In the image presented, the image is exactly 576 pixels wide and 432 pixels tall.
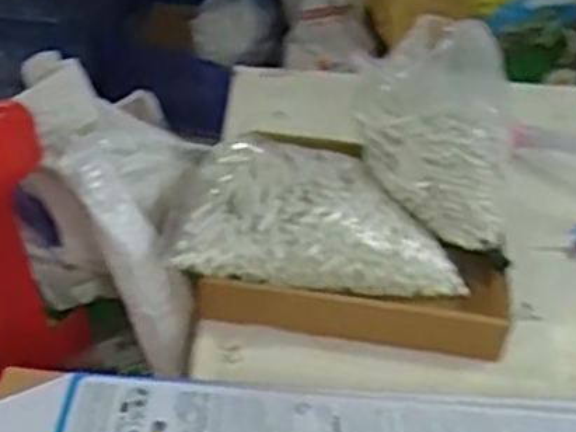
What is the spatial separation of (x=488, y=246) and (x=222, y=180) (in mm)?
332

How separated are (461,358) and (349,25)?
2.073 metres

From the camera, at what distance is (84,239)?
1.245 meters

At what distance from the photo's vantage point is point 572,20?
2697 mm

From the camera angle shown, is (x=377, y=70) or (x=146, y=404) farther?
(x=377, y=70)

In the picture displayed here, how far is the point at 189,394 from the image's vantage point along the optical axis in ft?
2.149

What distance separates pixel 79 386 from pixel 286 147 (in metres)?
0.527

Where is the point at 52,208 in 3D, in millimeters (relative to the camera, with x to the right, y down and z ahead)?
(-331, -11, 1215)

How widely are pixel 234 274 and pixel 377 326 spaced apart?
17.1 centimetres

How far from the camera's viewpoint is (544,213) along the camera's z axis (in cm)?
120.3

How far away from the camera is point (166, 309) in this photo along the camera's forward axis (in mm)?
988

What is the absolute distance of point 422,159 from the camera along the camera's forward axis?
1.044m

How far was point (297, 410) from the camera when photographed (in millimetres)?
654

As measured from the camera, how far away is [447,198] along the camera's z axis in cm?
105.7

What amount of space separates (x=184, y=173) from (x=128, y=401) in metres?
0.563

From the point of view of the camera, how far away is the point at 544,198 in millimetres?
1224

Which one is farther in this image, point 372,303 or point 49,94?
point 49,94

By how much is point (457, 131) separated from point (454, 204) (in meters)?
0.087

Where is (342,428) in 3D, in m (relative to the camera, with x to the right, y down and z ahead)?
(0.040, 0.156, 0.642)

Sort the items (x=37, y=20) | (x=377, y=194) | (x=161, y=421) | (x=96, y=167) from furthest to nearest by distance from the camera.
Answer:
(x=37, y=20), (x=377, y=194), (x=96, y=167), (x=161, y=421)

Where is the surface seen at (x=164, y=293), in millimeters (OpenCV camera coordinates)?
(-139, 88, 984)

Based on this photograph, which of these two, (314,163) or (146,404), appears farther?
(314,163)

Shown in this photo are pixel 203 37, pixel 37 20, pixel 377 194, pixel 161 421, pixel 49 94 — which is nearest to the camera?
pixel 161 421
